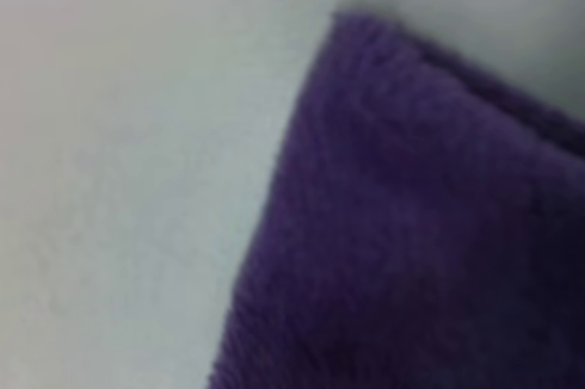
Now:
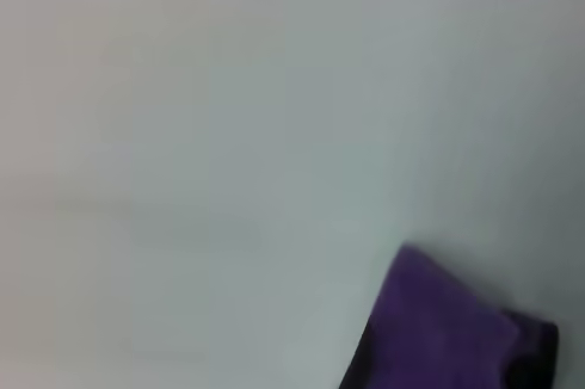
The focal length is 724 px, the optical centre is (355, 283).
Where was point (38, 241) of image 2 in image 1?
out of view
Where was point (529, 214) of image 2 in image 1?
out of view
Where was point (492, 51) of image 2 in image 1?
out of view
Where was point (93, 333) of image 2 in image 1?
out of view
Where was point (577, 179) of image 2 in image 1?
out of view
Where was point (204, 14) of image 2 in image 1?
out of view
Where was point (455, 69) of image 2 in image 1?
out of view
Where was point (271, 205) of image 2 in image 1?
out of view
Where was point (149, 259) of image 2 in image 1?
out of view
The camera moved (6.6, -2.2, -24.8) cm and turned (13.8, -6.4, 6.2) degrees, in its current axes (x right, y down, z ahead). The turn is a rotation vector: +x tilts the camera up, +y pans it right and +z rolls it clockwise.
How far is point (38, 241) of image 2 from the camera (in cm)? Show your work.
In image 1: out of view, so can't triangulate
Depth ~ 37.1 cm
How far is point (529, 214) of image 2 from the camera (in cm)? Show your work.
In image 1: out of view, so can't triangulate
Depth ~ 35.4 cm
